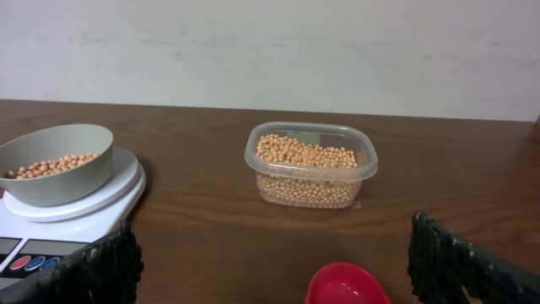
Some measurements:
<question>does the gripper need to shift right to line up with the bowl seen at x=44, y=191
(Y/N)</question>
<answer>N</answer>
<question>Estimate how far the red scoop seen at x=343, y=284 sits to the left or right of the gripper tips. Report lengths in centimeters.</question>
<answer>right 6.7 centimeters</answer>
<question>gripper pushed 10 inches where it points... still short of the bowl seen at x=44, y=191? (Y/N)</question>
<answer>N</answer>
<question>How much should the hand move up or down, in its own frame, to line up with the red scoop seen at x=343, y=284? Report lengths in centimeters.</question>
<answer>down 13.7 centimeters</answer>
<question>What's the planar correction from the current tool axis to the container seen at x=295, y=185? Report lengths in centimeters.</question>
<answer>right 3.2 centimeters; down 10.1 centimeters</answer>
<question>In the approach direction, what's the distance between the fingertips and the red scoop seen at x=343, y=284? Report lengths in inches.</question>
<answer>3.9 inches</answer>
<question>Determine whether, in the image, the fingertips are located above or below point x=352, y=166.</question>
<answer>below</answer>
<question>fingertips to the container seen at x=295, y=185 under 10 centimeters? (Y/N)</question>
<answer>N</answer>
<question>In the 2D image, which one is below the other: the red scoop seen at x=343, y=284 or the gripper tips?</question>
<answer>the red scoop seen at x=343, y=284</answer>
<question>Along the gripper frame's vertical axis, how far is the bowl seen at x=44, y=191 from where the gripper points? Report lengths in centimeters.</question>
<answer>down 7.7 centimeters</answer>
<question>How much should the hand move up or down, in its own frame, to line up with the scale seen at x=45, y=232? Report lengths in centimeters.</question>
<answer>down 12.6 centimeters</answer>
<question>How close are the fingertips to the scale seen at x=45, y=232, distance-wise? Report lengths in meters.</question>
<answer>0.306 meters</answer>
